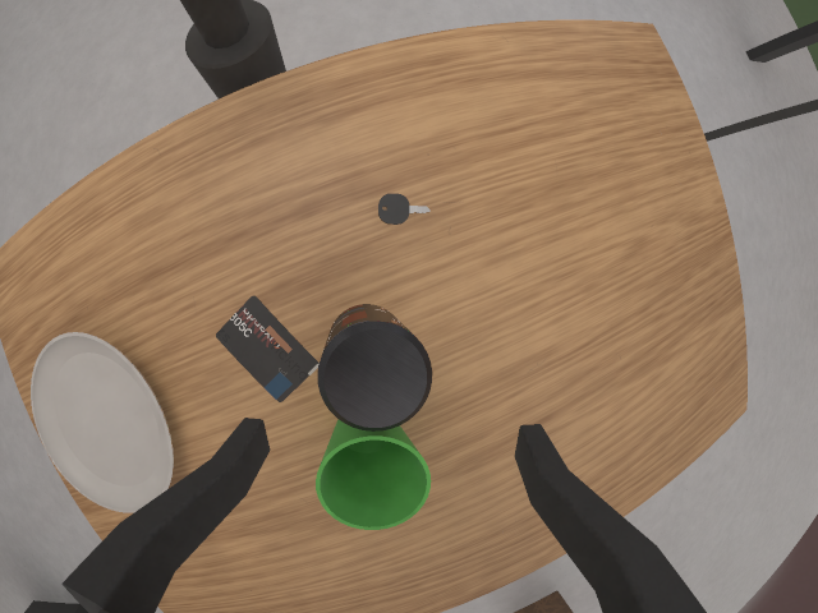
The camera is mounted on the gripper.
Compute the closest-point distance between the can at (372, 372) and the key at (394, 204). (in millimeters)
71 mm
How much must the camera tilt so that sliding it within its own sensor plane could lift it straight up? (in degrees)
80°
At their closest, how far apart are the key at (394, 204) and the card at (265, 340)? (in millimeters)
125 mm
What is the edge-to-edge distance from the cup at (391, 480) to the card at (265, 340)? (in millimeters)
44 mm
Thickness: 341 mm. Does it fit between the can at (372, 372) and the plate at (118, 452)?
No
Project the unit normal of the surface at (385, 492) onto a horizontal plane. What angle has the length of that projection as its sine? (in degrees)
83°
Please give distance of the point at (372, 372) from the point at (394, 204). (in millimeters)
167 mm
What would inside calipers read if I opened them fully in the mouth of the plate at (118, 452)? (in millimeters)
192 mm
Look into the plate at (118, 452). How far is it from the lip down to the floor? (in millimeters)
19 mm
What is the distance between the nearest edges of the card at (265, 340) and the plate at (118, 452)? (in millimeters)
81 mm
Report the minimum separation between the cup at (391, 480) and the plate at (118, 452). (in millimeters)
153 mm
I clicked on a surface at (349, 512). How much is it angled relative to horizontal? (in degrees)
83°
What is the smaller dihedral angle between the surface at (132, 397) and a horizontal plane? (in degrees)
0°
